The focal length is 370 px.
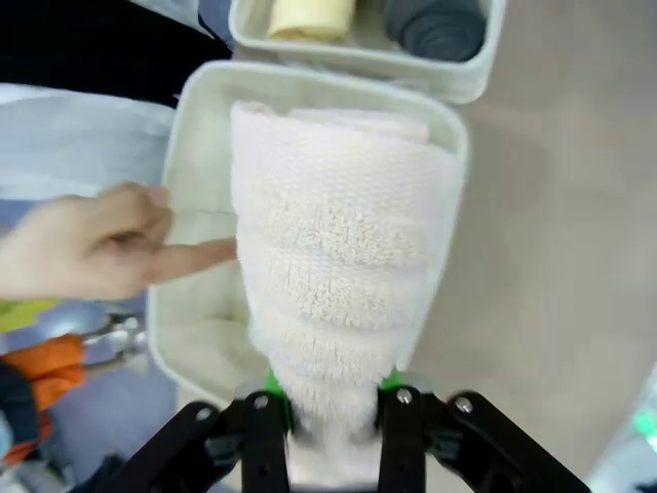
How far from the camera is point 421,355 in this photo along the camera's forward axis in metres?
0.383

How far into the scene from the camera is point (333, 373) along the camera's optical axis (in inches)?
4.12

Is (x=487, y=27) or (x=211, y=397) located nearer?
(x=487, y=27)

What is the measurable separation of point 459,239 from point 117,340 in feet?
5.848

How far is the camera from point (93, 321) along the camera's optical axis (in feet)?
5.559

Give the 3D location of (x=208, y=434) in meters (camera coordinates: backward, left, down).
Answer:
(-0.091, 0.033, 0.050)

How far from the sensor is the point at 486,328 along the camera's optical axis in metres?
0.357

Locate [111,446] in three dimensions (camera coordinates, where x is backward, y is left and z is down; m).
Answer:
(-1.890, 1.398, 1.251)

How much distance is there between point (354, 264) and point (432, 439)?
0.056 metres

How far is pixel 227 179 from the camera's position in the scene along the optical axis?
350 millimetres

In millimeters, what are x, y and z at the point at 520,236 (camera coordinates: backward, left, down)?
(-333, -189, -15)

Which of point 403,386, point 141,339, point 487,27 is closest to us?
point 403,386

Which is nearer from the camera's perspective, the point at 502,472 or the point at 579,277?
the point at 502,472

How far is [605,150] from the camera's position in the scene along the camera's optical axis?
29.1cm

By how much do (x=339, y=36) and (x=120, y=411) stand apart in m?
2.196

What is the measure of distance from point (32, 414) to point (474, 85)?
1683mm

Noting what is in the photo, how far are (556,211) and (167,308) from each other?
384 millimetres

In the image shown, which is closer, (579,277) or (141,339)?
(579,277)

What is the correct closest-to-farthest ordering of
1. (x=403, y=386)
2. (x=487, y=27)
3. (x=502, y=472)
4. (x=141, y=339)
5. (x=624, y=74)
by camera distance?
(x=502, y=472) → (x=403, y=386) → (x=487, y=27) → (x=624, y=74) → (x=141, y=339)

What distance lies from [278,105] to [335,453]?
285 millimetres

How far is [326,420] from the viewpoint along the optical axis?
110 millimetres

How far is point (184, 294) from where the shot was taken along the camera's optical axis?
1.124 feet

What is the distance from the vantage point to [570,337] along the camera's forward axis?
1.082 feet
